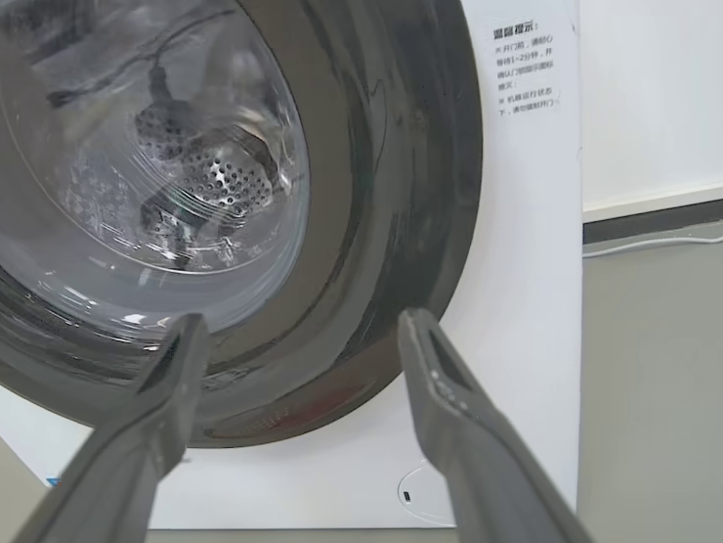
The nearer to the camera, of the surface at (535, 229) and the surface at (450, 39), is the surface at (450, 39).
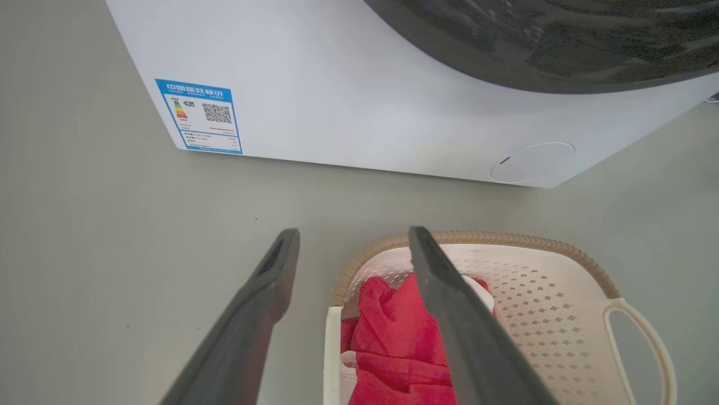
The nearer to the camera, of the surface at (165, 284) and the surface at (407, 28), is the surface at (407, 28).
